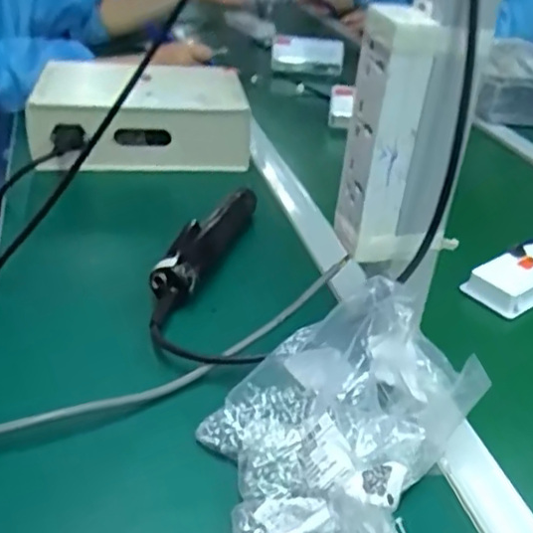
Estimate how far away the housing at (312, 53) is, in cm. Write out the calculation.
Edge pixels: (271, 52), (343, 59)
Physical span across the line of sight ≈ 14.8 cm
Span in the image = √((343 - 271)² + (59 - 52)²) = 72 px
Focal length ≈ 640 px
Depth = focal length · physical span / span in the image = 640 · 14.8 / 72 = 131.6 cm
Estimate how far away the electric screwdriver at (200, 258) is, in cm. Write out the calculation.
Edge pixels: (254, 192), (154, 314)
Physical span across the line of sight ≈ 15.1 cm
Span in the image = √((254 - 154)² + (314 - 192)²) = 158 px
Depth = focal length · physical span / span in the image = 640 · 15.1 / 158 = 61.2 cm
